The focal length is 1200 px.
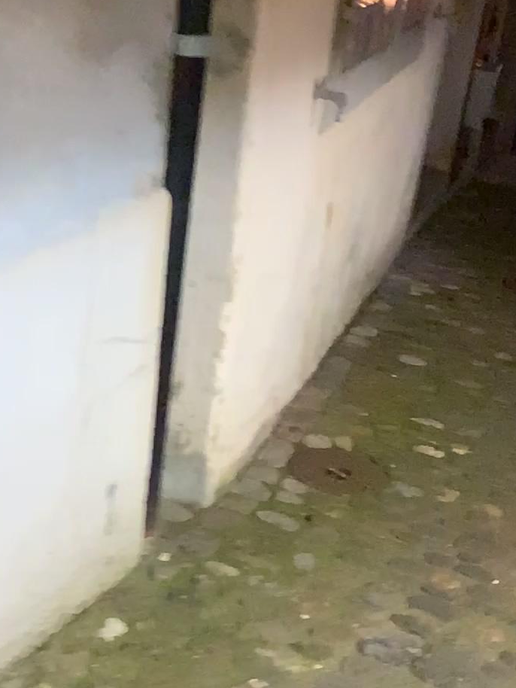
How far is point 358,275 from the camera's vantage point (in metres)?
4.27

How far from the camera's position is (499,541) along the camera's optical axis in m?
2.85

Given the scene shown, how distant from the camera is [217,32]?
227 centimetres

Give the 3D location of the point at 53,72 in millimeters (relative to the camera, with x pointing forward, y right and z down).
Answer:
(1765, -298, -396)

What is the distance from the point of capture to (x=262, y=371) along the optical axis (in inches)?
123

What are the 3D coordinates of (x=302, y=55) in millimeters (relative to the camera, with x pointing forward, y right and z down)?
(2785, 102, -664)

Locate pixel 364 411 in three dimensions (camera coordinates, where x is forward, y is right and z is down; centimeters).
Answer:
(349, 31, 20)

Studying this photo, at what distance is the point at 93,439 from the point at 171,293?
42 cm

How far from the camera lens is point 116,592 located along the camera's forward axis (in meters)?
2.35

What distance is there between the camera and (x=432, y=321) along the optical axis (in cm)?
442

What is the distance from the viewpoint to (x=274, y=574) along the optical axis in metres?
2.51

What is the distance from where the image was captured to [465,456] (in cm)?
330

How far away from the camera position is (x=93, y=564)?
2331 mm
